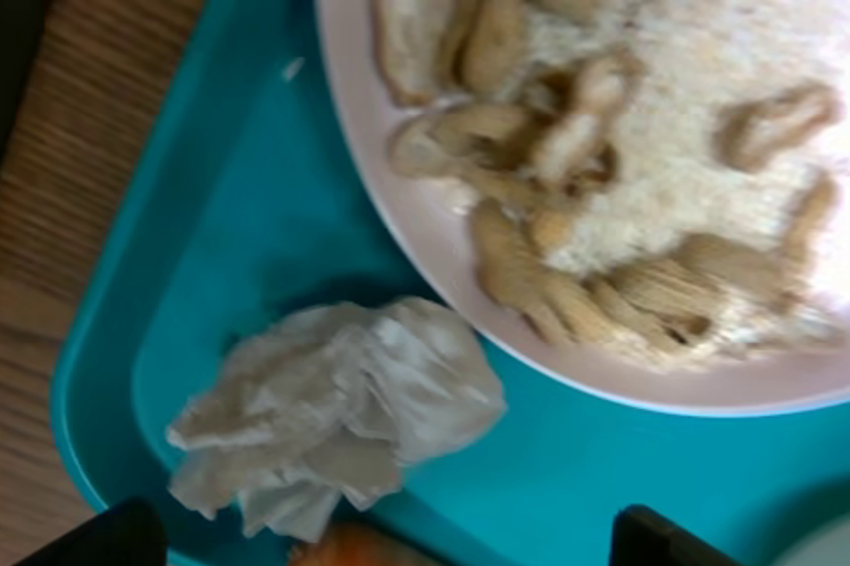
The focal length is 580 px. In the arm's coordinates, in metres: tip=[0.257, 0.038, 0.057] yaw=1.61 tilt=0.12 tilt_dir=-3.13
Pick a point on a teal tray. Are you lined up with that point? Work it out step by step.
Teal tray: at (250, 240)
Spot straight below the gripper: (384, 429)
Gap right in the image ~ -0.034 m
Gap up in the image ~ 0.034 m
Image right, in the arm's axes = (cos(yaw), sin(yaw)) = (cos(1.61), sin(1.61)) = (-0.039, 0.999)
Image up, in the arm's axes = (-sin(yaw), cos(yaw)) = (-0.999, -0.039)
Move = gap right * image right + gap up * image up = -0.034 * (-0.039, 0.999) + 0.034 * (-0.999, -0.039) = (-0.033, -0.035) m
Goal = tip + move = (0.257, 0.038) + (-0.033, -0.035) = (0.224, 0.003) m
Distance to move = sqrt((-0.033)**2 + (-0.035)**2) = 0.048 m
Lined up (within 0.02 m)? 0.048 >= 0.02, so no
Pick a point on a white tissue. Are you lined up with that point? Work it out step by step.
White tissue: at (354, 393)
Spot straight below the gripper: (384, 429)
Gap right in the image ~ -0.007 m
Gap up in the image ~ 0.009 m
Image right, in the arm's axes = (cos(yaw), sin(yaw)) = (cos(1.61), sin(1.61)) = (-0.039, 0.999)
Image up, in the arm's axes = (-sin(yaw), cos(yaw)) = (-0.999, -0.039)
Move = gap right * image right + gap up * image up = -0.007 * (-0.039, 0.999) + 0.009 * (-0.999, -0.039) = (-0.009, -0.007) m
Goal = tip + move = (0.257, 0.038) + (-0.009, -0.007) = (0.248, 0.031) m
Distance to move = sqrt((-0.009)**2 + (-0.007)**2) = 0.011 m
Lined up (within 0.02 m)? 0.011 < 0.02, so yes
